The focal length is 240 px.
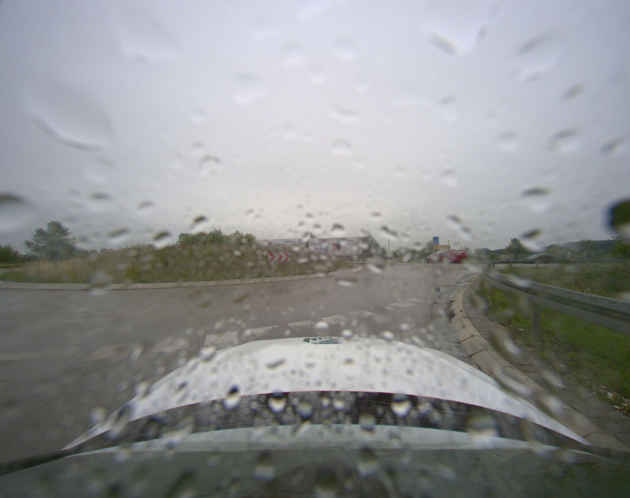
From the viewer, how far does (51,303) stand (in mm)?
7035

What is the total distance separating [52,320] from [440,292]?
34.4 feet

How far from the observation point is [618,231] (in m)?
8.67

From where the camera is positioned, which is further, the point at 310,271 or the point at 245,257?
the point at 245,257

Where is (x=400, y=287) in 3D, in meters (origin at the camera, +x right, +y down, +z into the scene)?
(3.12, 1.53, 9.06)

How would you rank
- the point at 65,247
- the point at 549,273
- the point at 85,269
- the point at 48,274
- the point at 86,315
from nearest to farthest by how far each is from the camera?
1. the point at 86,315
2. the point at 48,274
3. the point at 85,269
4. the point at 549,273
5. the point at 65,247

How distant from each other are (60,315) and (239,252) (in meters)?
10.9

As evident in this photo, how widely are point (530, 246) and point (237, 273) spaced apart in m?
49.2

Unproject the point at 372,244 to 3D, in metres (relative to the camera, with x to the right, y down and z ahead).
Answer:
(9.59, -0.51, 42.33)

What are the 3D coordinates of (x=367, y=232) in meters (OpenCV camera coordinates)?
(8.93, -2.74, 43.94)

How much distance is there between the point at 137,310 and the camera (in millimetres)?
6089

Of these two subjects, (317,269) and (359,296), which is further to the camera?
(317,269)

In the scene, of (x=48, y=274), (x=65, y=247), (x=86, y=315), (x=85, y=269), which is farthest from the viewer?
(x=65, y=247)

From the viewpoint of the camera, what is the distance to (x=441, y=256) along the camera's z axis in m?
29.8

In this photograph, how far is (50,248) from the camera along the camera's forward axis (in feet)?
110

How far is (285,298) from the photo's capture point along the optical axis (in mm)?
7264

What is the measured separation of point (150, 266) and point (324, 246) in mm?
23180

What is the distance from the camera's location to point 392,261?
1364 inches

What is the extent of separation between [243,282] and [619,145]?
11.0 metres

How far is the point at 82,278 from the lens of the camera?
10710 mm

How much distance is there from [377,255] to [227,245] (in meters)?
29.8

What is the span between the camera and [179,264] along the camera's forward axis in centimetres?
1357

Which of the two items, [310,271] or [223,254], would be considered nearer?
[310,271]
